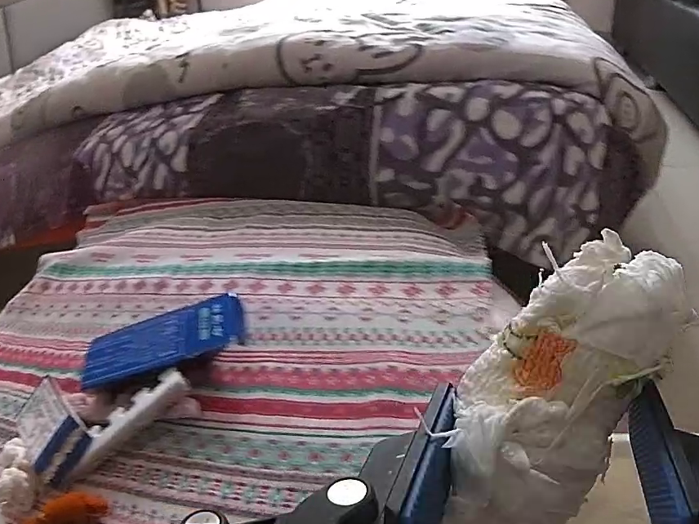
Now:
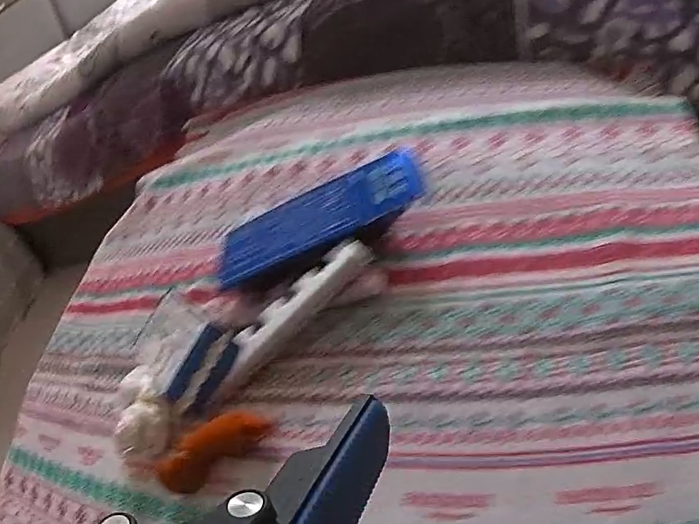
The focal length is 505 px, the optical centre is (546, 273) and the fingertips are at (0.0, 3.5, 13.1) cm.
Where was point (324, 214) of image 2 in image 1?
[162, 341]
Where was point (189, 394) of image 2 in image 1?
[51, 470]
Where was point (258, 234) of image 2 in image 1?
[114, 347]
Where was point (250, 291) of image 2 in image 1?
[104, 393]
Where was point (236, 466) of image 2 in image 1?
out of view
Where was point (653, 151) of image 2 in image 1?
[445, 312]
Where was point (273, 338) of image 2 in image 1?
[114, 438]
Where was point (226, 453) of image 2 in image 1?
[73, 521]
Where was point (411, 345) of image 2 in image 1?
[211, 464]
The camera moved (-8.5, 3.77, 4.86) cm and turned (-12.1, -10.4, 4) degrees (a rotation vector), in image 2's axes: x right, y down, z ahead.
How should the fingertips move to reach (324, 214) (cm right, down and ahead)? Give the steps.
In image 1: (162, 341)
Lens distortion: too large to triangulate
Depth by eye: about 29.3 cm
Right of the camera: about -13.9 cm
Down from the camera: about -3.7 cm
From the fingertips = (right, down, depth) - fingertips = (-13.9, -3.7, 29.3) - (0.0, 3.5, 13.1) = (-13.9, -7.2, 16.2) cm
Would the fingertips close on that exact spot? no
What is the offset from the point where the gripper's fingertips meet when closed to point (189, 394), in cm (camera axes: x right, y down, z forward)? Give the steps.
In image 1: (51, 470)
Lens distortion: too large to triangulate
Depth by eye: about 23.0 cm
Right of the camera: about -20.4 cm
Down from the camera: about 6.9 cm
From the fingertips = (right, down, depth) - fingertips = (-20.4, 6.9, 23.0) - (0.0, 3.5, 13.1) = (-20.4, 3.4, 9.9) cm
Would the fingertips close on that exact spot? no
